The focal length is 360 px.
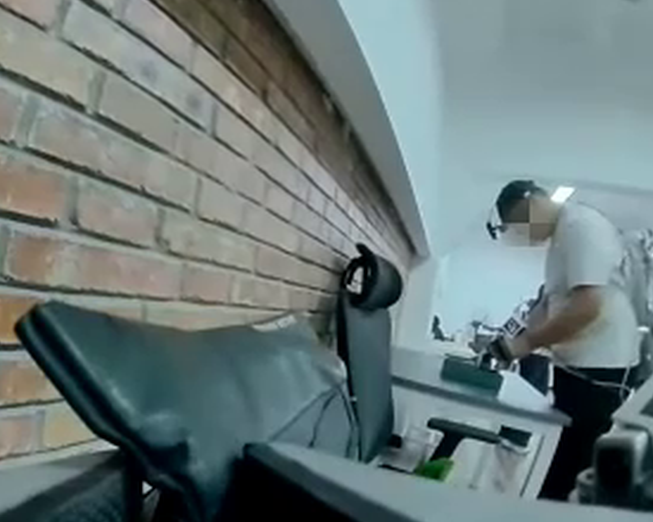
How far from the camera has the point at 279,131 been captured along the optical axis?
0.656 meters

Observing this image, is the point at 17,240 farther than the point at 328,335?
No

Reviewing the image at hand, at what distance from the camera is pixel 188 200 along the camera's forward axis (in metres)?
0.440

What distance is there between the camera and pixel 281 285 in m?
0.737

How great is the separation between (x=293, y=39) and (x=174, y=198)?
17.22 inches

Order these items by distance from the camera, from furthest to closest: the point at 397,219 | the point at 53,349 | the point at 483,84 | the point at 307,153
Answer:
the point at 483,84, the point at 397,219, the point at 307,153, the point at 53,349

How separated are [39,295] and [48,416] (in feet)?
0.432

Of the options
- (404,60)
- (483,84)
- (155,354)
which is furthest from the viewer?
(483,84)

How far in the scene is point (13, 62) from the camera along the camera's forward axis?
0.202 metres

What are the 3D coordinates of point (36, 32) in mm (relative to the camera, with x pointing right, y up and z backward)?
(-235, 215, -217)

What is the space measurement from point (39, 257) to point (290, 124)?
0.552 meters

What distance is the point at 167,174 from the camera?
39.9cm

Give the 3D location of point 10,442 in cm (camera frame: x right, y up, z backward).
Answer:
(-28.4, -17.7, -22.3)

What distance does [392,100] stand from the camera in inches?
34.84

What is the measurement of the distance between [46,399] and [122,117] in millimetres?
312

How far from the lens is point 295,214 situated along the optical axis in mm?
759

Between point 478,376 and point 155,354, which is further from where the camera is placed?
point 478,376

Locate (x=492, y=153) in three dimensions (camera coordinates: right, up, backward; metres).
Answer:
(1.294, 0.810, -2.796)

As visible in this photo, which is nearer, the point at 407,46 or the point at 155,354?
the point at 155,354

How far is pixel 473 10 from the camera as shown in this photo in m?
2.327

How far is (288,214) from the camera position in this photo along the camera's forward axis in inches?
28.62

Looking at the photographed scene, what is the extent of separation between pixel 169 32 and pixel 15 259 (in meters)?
0.330

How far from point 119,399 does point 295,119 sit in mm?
716
